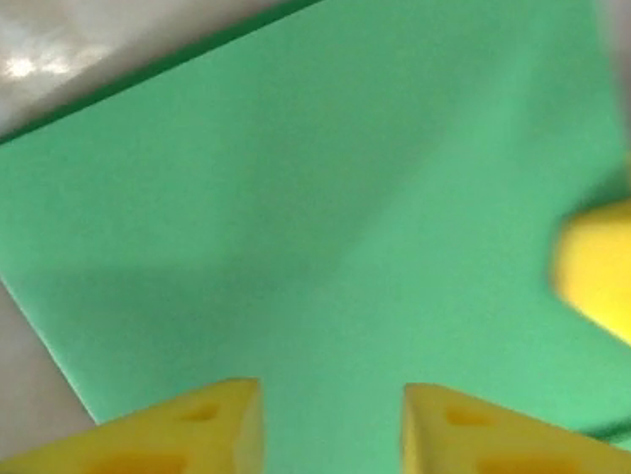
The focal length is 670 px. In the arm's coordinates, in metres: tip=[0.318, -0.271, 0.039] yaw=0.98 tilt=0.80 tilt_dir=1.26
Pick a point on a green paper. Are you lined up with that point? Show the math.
Green paper: pixel (317, 209)
Spot straight below the gripper: (269, 376)
Error right in the image ≈ 0.008 m
Error up in the image ≈ 0.026 m
Image right, in the arm's axes = (cos(yaw), sin(yaw)) = (cos(0.98), sin(0.98)) = (0.557, 0.830)
Image up, in the arm's axes = (-sin(yaw), cos(yaw)) = (-0.830, 0.557)
Move = error right × image right + error up × image up = 0.008 × (0.557, 0.830) + 0.026 × (-0.830, 0.557) = (-0.017, 0.021) m
Target = tip + move = (0.318, -0.271) + (-0.017, 0.021) = (0.301, -0.250) m
Length of the move = √((-0.017)² + 0.021²) = 0.027 m
Lined up (within 0.02 m)? 0.027 ≥ 0.02, so no
